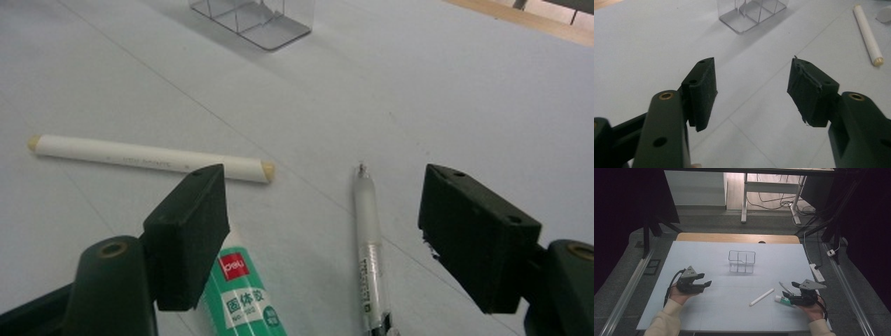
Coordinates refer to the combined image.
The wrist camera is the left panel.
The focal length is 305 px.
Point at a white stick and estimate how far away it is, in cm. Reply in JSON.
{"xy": [150, 160], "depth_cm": 17.3}
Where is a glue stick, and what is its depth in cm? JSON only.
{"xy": [241, 297], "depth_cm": 11.2}
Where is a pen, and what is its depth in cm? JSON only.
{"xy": [369, 245], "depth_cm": 14.4}
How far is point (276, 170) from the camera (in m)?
0.183
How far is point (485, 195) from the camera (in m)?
0.078
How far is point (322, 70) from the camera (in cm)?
24.9
